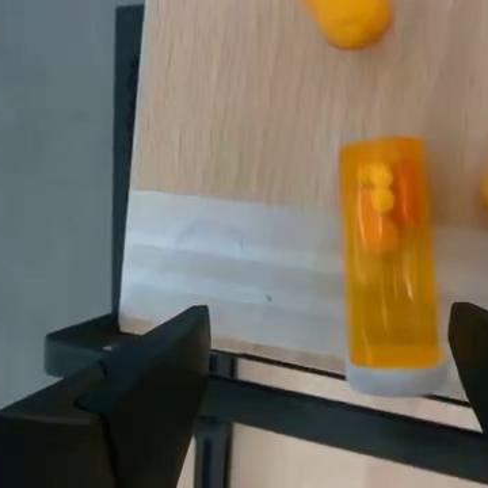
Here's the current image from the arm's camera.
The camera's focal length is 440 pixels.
Input: What left-right and up-down translation of the end effector aligns it with the small orange bottle located at x=395, y=334, leaving depth alone?
Output: 16 millimetres right, 1 millimetre down
